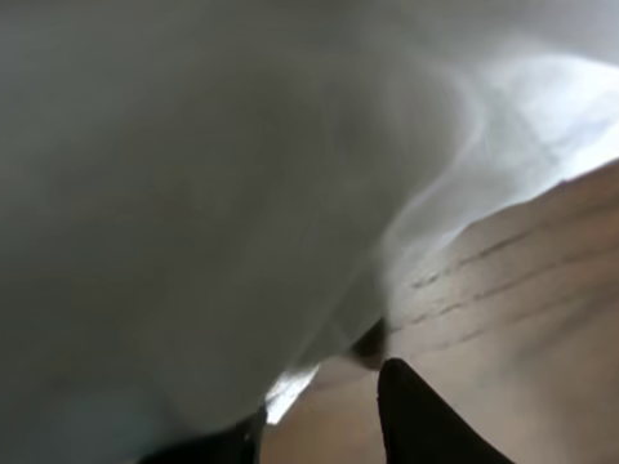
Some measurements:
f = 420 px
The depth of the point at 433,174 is 78 millimeters.
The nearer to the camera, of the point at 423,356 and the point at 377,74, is the point at 377,74.
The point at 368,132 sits 74 millimeters from the camera.
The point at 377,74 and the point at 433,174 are 22 millimeters apart.
